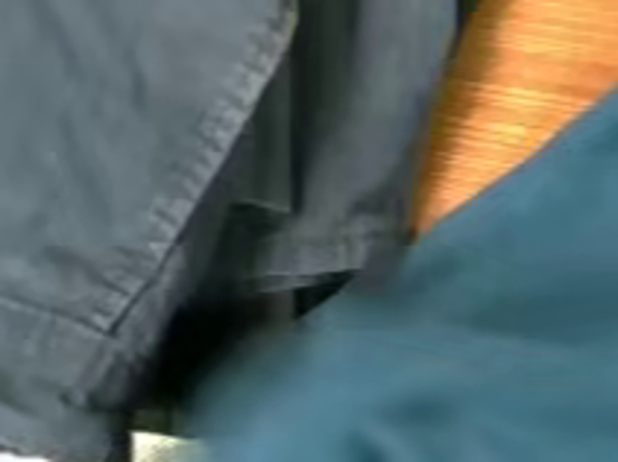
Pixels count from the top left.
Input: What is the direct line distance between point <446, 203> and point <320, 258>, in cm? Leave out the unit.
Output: 6.2
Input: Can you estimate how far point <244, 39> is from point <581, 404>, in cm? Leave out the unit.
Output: 13.4
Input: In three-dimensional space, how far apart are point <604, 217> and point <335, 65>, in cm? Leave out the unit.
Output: 9.6
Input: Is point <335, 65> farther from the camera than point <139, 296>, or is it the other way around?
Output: point <335, 65>
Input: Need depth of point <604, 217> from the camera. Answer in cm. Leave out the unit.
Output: 29.7
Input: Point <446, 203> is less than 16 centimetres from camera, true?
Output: no
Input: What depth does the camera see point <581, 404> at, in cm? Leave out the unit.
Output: 25.4
